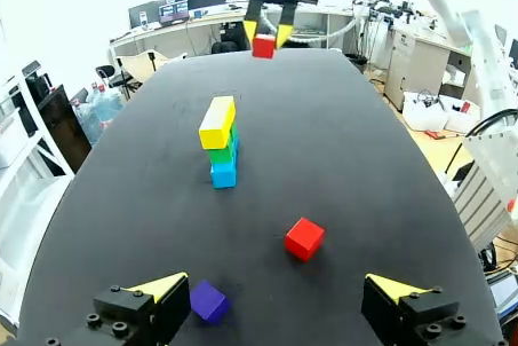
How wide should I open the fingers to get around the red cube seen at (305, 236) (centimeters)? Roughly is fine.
From the image, the width of the red cube seen at (305, 236) is estimated at 3 centimeters.

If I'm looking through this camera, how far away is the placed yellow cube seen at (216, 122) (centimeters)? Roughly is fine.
In this image, the depth of the placed yellow cube seen at (216, 122) is roughly 29 centimeters.

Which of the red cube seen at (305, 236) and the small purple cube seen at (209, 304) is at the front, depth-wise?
The red cube seen at (305, 236) and the small purple cube seen at (209, 304) differ in depth, and the closer of them is the small purple cube.

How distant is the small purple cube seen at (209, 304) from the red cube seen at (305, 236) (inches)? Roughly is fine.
The small purple cube seen at (209, 304) lies at a distance from the red cube seen at (305, 236) of about 5 inches.

